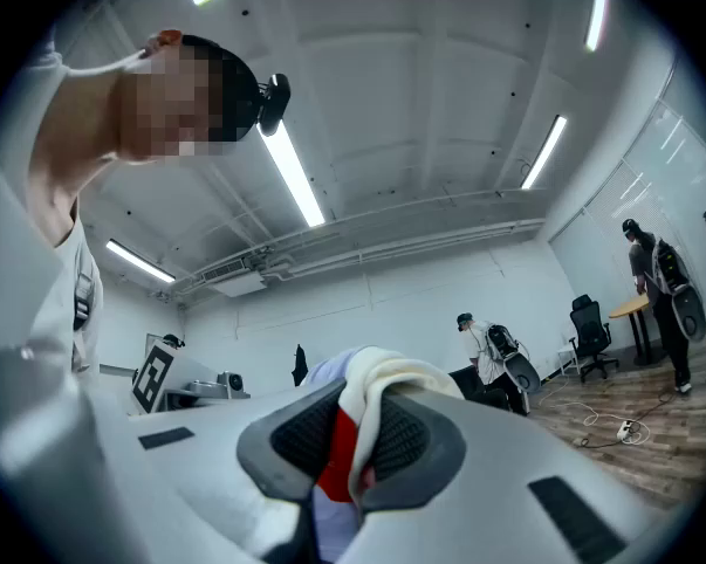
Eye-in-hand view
Q1. how far is it the spot at x=300, y=260 to the spot at x=207, y=211
[m] Just the number.
A1. 1.68

Q2. what depth is the spot at x=452, y=255 at
[m] Just the number.
A2. 2.93

Q3. Please give distance of the spot at x=453, y=342 from the spot at x=275, y=132. [m] Just the number.
A3. 3.15

Q4. Report the point-to-point distance between the spot at x=398, y=228 and the spot at x=452, y=255. [m] Just the number.
A4. 1.10

Q5. Which object has the greater depth, the spot at x=300, y=260 or the spot at x=275, y=132?
A5. spot at x=300, y=260

